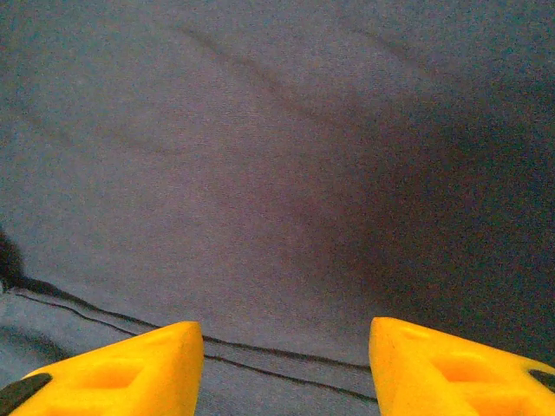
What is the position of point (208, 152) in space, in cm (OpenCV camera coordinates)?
(-3.3, -2.9, 16.6)

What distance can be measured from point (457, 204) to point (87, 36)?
0.763 ft

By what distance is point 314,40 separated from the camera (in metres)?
0.148

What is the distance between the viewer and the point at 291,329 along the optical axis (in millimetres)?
139

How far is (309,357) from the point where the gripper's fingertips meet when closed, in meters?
0.049

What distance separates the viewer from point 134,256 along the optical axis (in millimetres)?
179

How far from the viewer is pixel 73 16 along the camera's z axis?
222 millimetres

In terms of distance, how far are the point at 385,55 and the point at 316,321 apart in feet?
0.357

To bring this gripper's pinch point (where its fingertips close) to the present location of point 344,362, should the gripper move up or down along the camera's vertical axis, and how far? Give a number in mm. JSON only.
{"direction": "down", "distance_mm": 23}

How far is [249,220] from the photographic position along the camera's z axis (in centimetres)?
15.3

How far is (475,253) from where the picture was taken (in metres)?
0.115

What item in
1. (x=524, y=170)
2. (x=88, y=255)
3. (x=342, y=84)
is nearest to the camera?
(x=524, y=170)

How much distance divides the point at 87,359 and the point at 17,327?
192 mm

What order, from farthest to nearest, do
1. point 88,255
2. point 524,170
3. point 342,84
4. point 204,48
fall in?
point 88,255 → point 204,48 → point 342,84 → point 524,170

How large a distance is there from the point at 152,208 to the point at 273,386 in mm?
104

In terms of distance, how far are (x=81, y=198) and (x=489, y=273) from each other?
0.209 meters

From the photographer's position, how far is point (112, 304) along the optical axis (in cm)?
18.3

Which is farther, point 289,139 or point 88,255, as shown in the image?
point 88,255

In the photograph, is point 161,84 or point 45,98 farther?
point 45,98

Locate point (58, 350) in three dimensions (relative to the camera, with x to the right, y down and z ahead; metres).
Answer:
(-0.125, 0.079, 0.193)

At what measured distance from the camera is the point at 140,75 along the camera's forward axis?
19.1cm

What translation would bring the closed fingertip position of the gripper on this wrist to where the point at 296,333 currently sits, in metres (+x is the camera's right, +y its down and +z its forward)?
(0.006, 0.015, 0.046)

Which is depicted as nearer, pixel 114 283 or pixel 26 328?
pixel 114 283

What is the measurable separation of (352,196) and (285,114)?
4.7 cm

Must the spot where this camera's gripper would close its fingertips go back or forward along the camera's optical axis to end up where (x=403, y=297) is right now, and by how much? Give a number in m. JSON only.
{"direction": "forward", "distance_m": 0.030}

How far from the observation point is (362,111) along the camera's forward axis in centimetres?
13.6

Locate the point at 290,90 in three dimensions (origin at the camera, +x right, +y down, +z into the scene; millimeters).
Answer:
(6, -53, 151)
